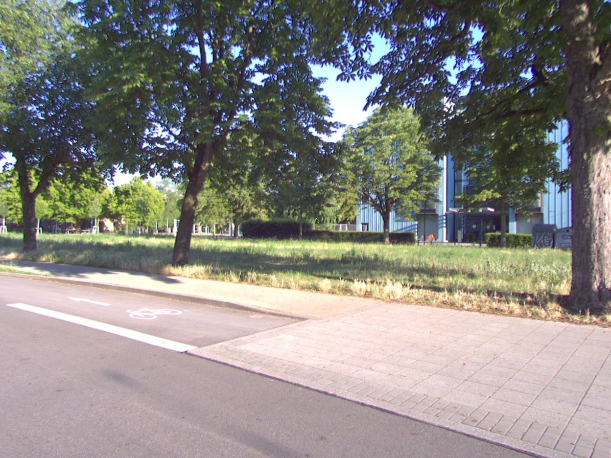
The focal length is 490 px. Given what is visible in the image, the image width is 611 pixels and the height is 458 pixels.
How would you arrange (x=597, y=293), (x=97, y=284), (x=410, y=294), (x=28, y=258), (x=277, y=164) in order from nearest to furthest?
(x=597, y=293) → (x=410, y=294) → (x=97, y=284) → (x=277, y=164) → (x=28, y=258)

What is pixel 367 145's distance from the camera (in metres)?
39.0

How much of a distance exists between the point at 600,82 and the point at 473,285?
3.99 m

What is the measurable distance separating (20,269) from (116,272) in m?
3.58

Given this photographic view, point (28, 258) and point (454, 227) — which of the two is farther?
point (454, 227)

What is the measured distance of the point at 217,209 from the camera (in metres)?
45.9

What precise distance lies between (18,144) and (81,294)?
411 inches

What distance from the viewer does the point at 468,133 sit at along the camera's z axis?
12538mm

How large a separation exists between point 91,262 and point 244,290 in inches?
331

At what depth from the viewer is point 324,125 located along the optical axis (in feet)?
42.0

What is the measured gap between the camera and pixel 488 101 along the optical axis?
12.0m

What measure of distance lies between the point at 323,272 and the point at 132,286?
482 cm

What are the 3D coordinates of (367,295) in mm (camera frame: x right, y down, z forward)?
(1142, 1198, 9144)

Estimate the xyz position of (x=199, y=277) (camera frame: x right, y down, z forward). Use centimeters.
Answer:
(-259, 116, 1192)

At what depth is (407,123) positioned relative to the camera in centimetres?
3446

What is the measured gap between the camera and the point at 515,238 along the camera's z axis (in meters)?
37.4

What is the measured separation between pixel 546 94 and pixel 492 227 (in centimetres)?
3873

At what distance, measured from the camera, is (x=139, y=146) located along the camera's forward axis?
42.5 feet

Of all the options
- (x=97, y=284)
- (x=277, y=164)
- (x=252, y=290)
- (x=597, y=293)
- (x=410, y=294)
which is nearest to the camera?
(x=597, y=293)

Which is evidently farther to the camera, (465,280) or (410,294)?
(465,280)

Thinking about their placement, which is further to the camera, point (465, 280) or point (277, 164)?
point (277, 164)

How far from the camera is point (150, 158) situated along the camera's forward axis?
13.8m

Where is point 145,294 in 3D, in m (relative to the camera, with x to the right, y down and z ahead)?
(-3.16, 1.26, 9.58)
